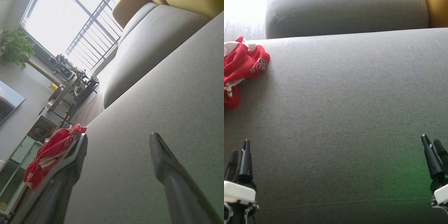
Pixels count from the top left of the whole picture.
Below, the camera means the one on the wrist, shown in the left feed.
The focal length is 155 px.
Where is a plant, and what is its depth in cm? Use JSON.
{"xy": [14, 46], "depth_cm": 299.6}
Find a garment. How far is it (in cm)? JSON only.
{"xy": [50, 154], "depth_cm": 51.2}
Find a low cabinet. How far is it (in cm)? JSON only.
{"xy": [9, 177], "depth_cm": 191.8}
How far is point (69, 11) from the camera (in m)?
3.28
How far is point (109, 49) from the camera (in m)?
3.66
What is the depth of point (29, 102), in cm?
288.0
